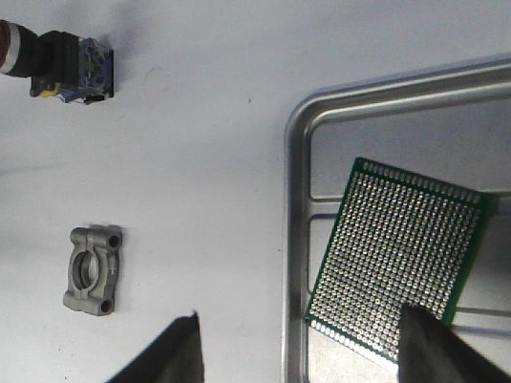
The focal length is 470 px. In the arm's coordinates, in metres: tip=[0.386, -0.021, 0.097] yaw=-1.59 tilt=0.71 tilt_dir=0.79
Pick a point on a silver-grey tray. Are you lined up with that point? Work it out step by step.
Silver-grey tray: at (506, 128)
Where the gripper would land, going straight down: (419, 314)
Offset right in the image ≈ 0.038 m
Offset up in the image ≈ 0.070 m
Image right, in the arm's axes = (cos(yaw), sin(yaw)) = (cos(-1.59), sin(-1.59)) = (-0.019, -1.000)
Image up, in the arm's axes = (-sin(yaw), cos(yaw)) = (1.000, -0.019)
Move = offset right × image right + offset up × image up = 0.038 × (-0.019, -1.000) + 0.070 × (1.000, -0.019) = (0.069, -0.039) m
Goal = tip + move = (0.386, -0.021) + (0.069, -0.039) = (0.455, -0.060) m
Distance to move = √(0.069² + (-0.039)²) = 0.079 m
Lined up (within 0.02 m)? 0.079 ≥ 0.02, so no
